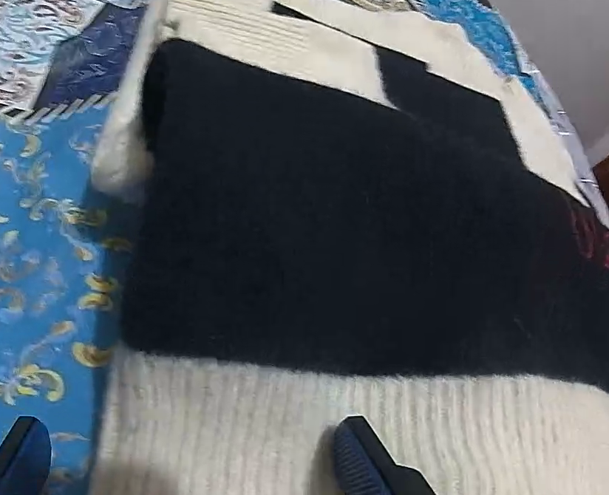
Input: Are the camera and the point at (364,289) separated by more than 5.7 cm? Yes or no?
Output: Yes
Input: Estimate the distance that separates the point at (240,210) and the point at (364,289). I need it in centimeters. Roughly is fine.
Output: 4 cm
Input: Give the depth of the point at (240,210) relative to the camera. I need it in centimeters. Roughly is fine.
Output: 11 cm
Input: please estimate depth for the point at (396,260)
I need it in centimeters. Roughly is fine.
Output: 13 cm
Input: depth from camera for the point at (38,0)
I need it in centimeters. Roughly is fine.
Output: 23 cm
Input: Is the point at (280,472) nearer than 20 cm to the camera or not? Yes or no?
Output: Yes
